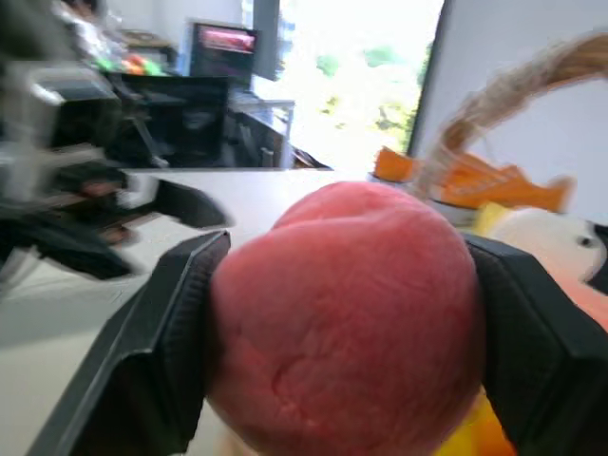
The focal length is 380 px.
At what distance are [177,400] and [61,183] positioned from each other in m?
0.20

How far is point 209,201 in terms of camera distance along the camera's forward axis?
256 mm

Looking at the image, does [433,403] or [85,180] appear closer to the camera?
[433,403]

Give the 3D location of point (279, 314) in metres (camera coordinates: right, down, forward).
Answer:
(-0.004, 0.016, 0.068)

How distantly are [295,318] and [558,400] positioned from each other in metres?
0.04

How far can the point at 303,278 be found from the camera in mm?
69

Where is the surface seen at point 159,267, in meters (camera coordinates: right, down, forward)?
(-0.028, 0.008, 0.074)

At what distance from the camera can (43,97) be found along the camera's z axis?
19.2 cm

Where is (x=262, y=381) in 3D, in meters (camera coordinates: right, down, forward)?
(-0.007, 0.029, 0.069)

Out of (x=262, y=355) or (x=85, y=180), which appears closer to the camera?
(x=262, y=355)

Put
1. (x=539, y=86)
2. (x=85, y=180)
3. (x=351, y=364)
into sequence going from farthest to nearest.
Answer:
1. (x=85, y=180)
2. (x=539, y=86)
3. (x=351, y=364)

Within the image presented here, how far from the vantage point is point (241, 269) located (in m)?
0.07

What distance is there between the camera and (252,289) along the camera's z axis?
0.07m

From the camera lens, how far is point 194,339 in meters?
0.07

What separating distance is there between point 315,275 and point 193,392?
3.1cm

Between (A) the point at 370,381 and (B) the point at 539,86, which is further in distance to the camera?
(B) the point at 539,86

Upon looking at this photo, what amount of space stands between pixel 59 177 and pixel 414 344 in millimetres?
218

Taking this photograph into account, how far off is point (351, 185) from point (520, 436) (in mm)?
60

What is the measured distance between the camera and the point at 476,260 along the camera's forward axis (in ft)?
0.27

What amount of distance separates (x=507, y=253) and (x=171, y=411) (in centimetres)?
7.0

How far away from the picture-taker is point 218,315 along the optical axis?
0.07m

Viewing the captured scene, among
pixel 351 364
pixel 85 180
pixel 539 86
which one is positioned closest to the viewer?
pixel 351 364

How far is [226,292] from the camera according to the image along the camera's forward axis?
72 millimetres
